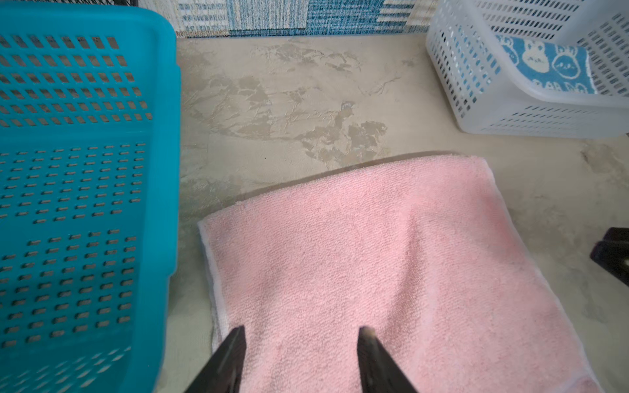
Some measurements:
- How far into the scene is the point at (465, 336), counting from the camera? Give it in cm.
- About 21.9 cm
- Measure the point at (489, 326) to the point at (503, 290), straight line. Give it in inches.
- About 1.8 in
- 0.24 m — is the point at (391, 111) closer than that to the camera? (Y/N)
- N
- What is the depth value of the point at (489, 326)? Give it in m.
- About 0.226 m
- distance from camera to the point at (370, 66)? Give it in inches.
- About 14.2 in
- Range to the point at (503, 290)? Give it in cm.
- About 24.4 cm
